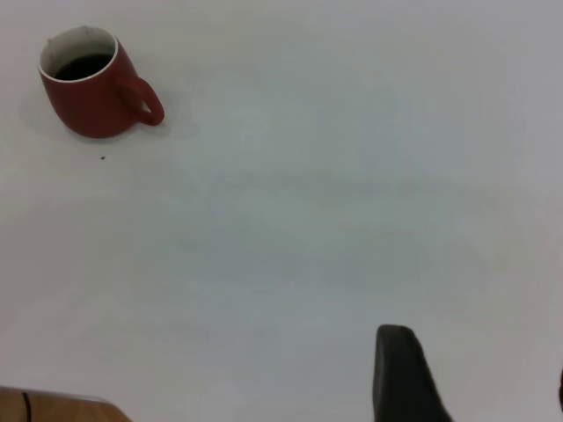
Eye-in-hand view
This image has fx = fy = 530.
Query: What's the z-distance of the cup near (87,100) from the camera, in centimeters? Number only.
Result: 47.2
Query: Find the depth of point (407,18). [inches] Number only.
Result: 23.9
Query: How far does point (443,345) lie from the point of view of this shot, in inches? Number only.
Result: 16.7
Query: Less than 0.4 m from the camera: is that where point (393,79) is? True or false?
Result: false
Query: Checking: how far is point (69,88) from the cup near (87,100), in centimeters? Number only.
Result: 1.9
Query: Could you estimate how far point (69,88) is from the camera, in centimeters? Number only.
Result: 45.7
